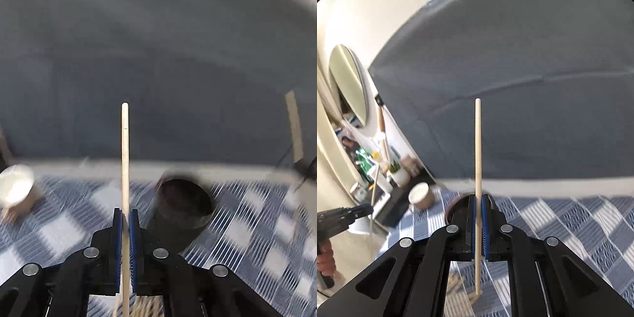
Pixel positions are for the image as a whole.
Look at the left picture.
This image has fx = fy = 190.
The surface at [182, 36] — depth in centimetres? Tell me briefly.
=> About 31.6 centimetres.
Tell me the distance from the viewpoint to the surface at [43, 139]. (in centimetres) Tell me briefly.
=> Looks like 42.3 centimetres.
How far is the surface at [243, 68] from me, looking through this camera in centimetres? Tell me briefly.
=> Roughly 37.5 centimetres.
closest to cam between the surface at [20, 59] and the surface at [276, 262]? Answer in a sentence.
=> The nearer one is the surface at [20, 59].
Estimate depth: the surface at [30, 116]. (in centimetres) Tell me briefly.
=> Estimated at 37.1 centimetres.
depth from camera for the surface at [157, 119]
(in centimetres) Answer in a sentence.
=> It's about 44.2 centimetres away.
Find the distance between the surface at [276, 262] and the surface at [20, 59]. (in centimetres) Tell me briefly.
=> Looks like 75.7 centimetres.
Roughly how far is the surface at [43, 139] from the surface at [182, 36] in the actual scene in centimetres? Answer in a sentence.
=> It's about 40.0 centimetres.
